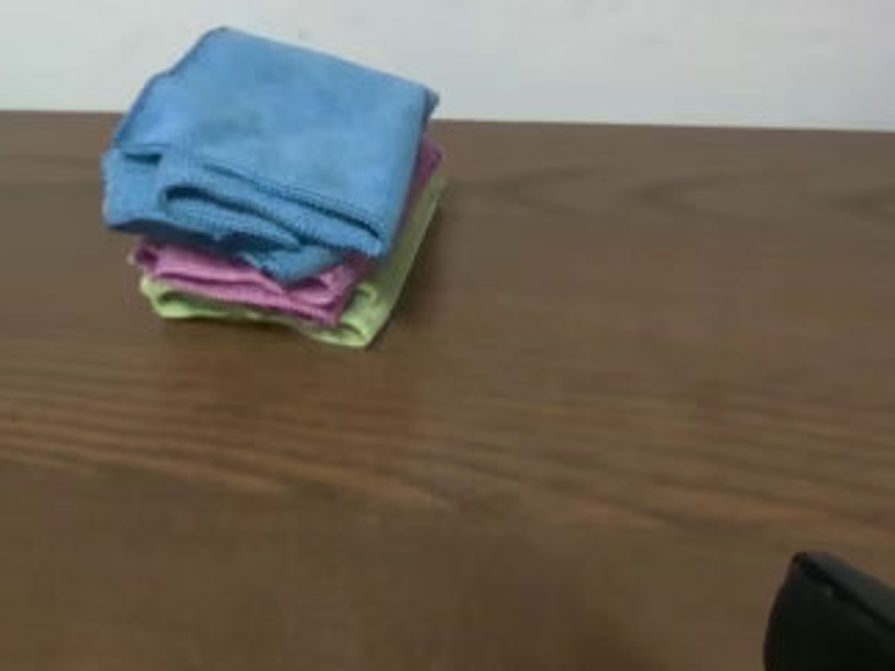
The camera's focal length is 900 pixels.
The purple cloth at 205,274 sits 38.9 cm from the camera.
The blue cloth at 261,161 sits 37.5 cm from the camera.
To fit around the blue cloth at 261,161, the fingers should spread 12.6 cm.
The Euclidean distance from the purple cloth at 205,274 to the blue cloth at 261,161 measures 5.5 cm.
